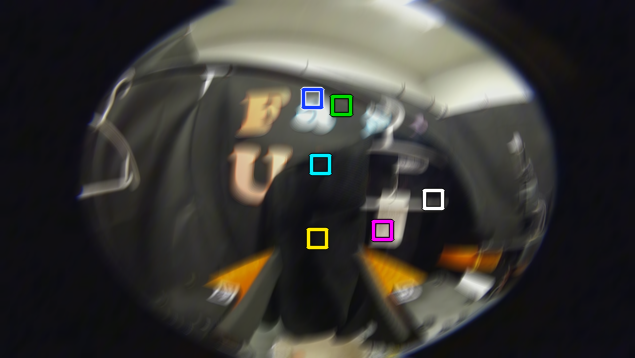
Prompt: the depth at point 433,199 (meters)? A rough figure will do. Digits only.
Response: 0.22

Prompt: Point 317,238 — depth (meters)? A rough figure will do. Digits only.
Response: 0.20

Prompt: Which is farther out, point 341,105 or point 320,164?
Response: point 341,105

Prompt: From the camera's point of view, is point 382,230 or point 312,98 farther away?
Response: point 312,98

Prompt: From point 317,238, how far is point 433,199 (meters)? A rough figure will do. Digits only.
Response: 0.21

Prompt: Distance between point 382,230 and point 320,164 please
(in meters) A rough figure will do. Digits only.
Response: 0.16

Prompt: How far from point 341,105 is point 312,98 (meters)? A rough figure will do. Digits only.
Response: 0.20

